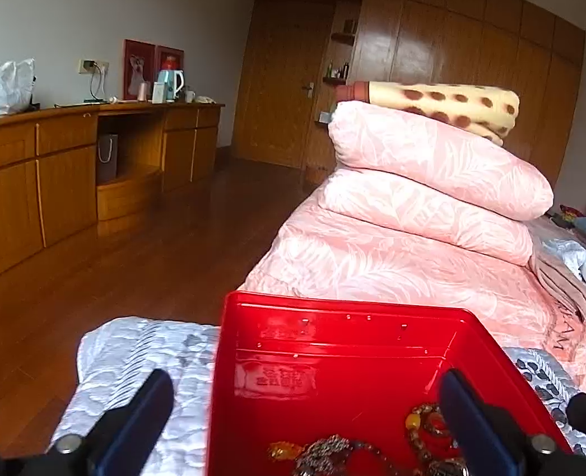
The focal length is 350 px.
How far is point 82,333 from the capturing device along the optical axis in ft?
3.221

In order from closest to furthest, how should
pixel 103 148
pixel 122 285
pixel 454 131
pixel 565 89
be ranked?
pixel 454 131 → pixel 122 285 → pixel 103 148 → pixel 565 89

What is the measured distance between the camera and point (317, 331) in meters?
0.317

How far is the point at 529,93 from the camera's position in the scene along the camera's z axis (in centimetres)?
262.0

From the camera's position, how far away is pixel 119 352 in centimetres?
28.4

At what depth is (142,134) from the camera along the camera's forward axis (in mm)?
2020

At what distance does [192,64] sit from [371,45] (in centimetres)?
167.6

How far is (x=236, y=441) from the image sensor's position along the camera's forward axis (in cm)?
21.9

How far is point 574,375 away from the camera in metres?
0.633

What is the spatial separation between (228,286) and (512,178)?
114.6 centimetres

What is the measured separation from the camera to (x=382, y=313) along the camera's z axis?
0.317m

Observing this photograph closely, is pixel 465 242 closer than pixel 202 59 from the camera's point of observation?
Yes

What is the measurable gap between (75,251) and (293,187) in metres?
2.094

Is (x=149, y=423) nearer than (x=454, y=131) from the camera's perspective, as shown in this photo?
Yes

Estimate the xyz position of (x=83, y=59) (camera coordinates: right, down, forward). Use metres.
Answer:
(-1.283, -1.146, 1.625)

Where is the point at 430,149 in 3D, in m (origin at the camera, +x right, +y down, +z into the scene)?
(0.343, -0.232, 0.808)

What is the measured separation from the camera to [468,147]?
2.618ft

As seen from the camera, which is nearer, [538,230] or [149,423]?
[149,423]

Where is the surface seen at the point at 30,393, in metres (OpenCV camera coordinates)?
(-0.765, 0.410, 0.698)

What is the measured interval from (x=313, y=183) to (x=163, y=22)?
2.119 meters

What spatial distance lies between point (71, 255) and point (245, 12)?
11.162 feet

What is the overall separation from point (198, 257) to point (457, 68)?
2911mm

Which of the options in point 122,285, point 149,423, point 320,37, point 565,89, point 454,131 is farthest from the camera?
point 320,37
